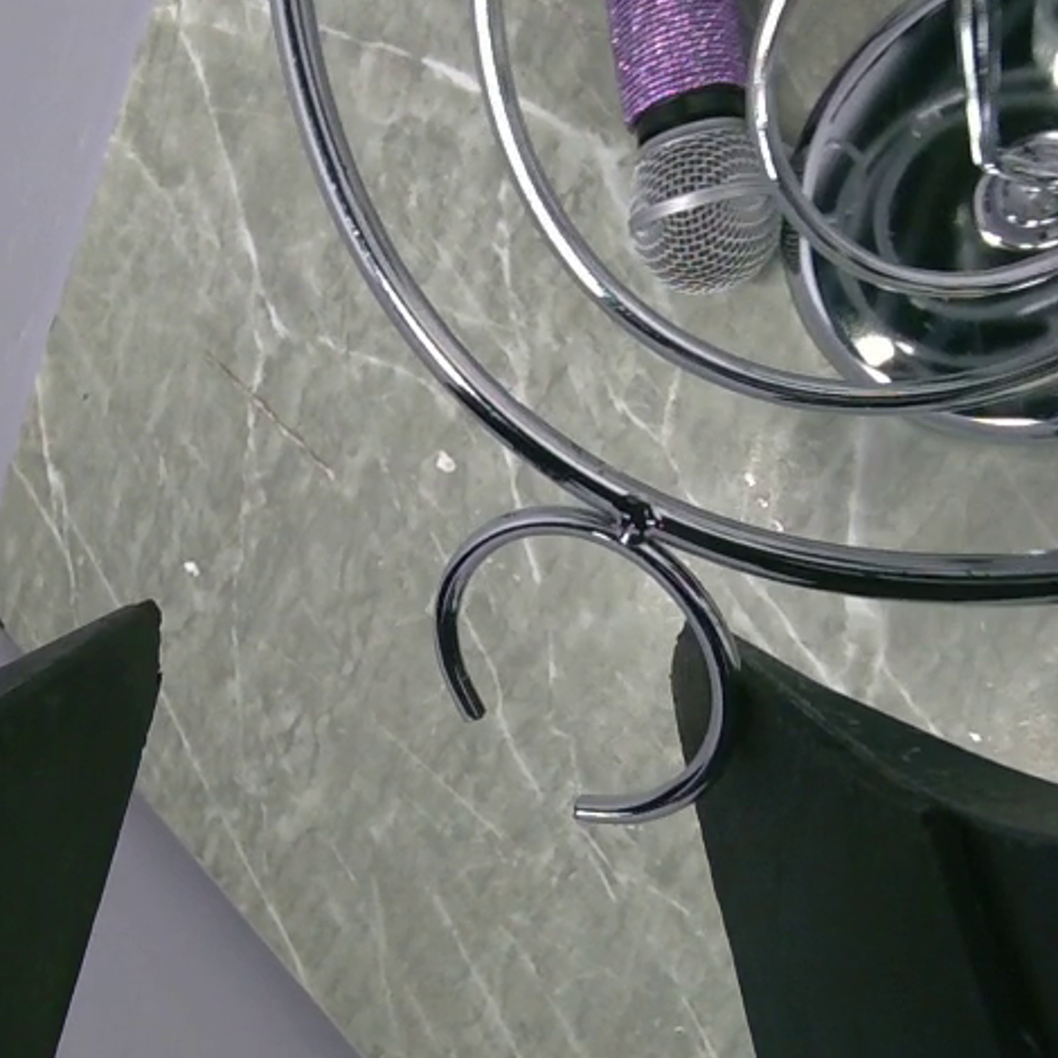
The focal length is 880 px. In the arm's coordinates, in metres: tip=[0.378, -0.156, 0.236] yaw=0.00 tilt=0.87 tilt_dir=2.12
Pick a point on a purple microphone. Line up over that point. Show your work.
Purple microphone: at (705, 214)
Where the gripper would land: (749, 487)
Gap right in the image ≈ -0.006 m
Gap up in the image ≈ 0.093 m
Image right, in the arm's axes = (cos(yaw), sin(yaw)) = (cos(0.00), sin(0.00)) = (1.000, 0.000)
Image up, in the arm's axes = (-sin(yaw), cos(yaw)) = (0.000, 1.000)
Move = gap right × image right + gap up × image up = -0.006 × (1.000, 0.000) + 0.093 × (0.000, 1.000) = (-0.006, 0.093) m
Goal = tip + move = (0.378, -0.156) + (-0.006, 0.093) = (0.372, -0.063) m
Length of the move = √((-0.006)² + 0.093²) = 0.093 m
Lined up already (within 0.02 m)? 0.093 ≥ 0.02, so no
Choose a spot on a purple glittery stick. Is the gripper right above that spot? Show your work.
Purple glittery stick: at (674, 23)
Where the gripper would land: (749, 487)
Gap right in the image ≈ -0.021 m
Gap up in the image ≈ 0.154 m
Image right, in the arm's axes = (cos(yaw), sin(yaw)) = (cos(0.00), sin(0.00)) = (1.000, 0.000)
Image up, in the arm's axes = (-sin(yaw), cos(yaw)) = (0.000, 1.000)
Move = gap right × image right + gap up × image up = -0.021 × (1.000, 0.000) + 0.154 × (0.000, 1.000) = (-0.021, 0.154) m
Goal = tip + move = (0.378, -0.156) + (-0.021, 0.154) = (0.357, -0.002) m
Length of the move = √((-0.021)² + 0.154²) = 0.155 m
Lined up (within 0.02 m)? 0.155 ≥ 0.02, so no
